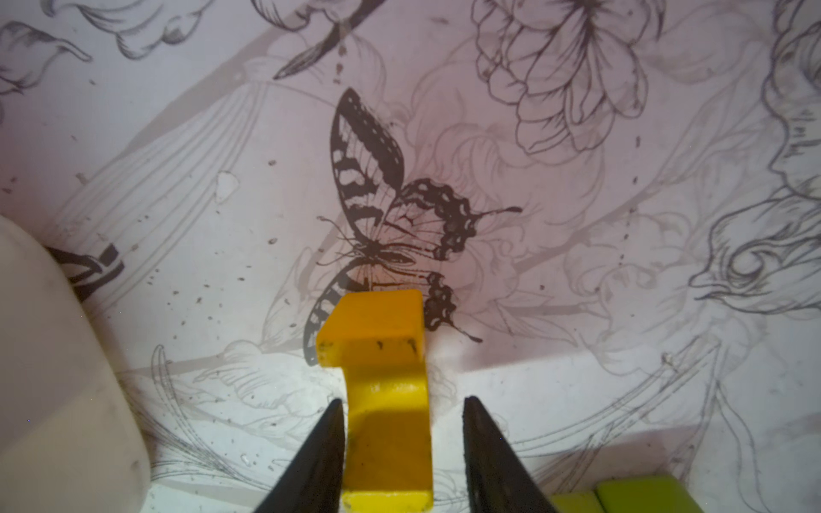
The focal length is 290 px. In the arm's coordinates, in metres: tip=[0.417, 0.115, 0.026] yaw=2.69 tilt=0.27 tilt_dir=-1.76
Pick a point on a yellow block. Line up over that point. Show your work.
Yellow block: pixel (381, 355)
Spot straight below the gripper: (404, 416)
Gap right in the image: about -0.006 m
Gap up in the image: about 0.026 m
Image right, in the arm's axes = (cos(yaw), sin(yaw)) = (cos(2.69), sin(2.69)) = (-0.900, 0.436)
Image up, in the arm's axes = (-sin(yaw), cos(yaw)) = (-0.436, -0.900)
Move = gap right * image right + gap up * image up = -0.006 * (-0.900, 0.436) + 0.026 * (-0.436, -0.900) = (-0.006, -0.026) m
New position = tip + move = (0.417, 0.115) + (-0.006, -0.026) = (0.411, 0.089) m
Length of the move = sqrt((-0.006)^2 + (-0.026)^2) = 0.027 m
Lined up before the move (within 0.02 m)? 0.027 >= 0.02, so no
